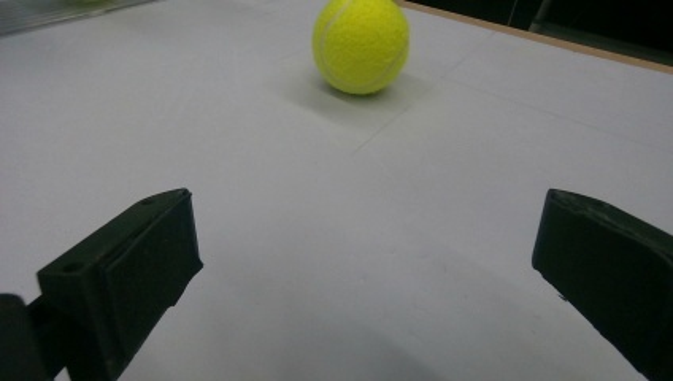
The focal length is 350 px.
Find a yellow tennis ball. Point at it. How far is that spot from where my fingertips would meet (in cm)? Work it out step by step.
Where the fingertips would meet: at (363, 210), depth ~ 11.2 cm
Yellow tennis ball: at (361, 29), depth ~ 20.5 cm
Ahead = object depth - fingertip depth = 20.5 - 11.2 = 9.3 cm
Right of the fingertips ~ 0.6 cm
Down from the fingertips ~ -10.2 cm
Straight-line distance = sqrt(ahead**2 + right**2 + down**2) = sqrt(9.3**2 + 0.6**2 + (-10.2)**2) = 13.8 cm
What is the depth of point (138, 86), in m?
0.24
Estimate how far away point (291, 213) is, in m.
0.17
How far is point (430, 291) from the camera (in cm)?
13.9
